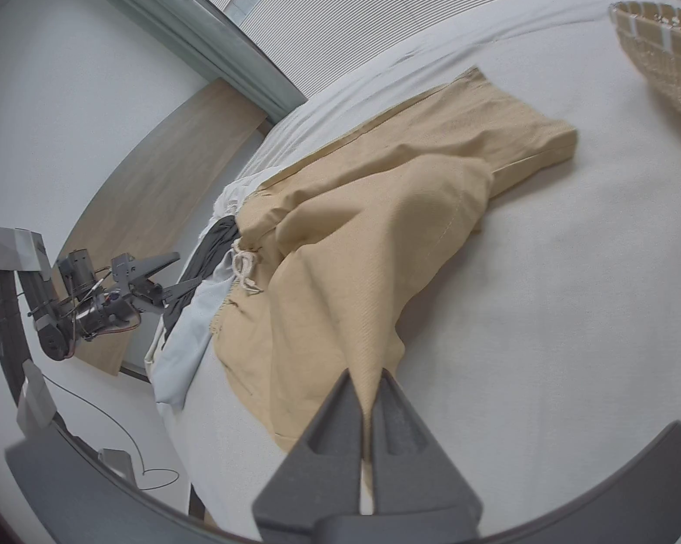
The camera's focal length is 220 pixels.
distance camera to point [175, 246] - 84.6cm
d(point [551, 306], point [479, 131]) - 12.6cm
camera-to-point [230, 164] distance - 106.4cm
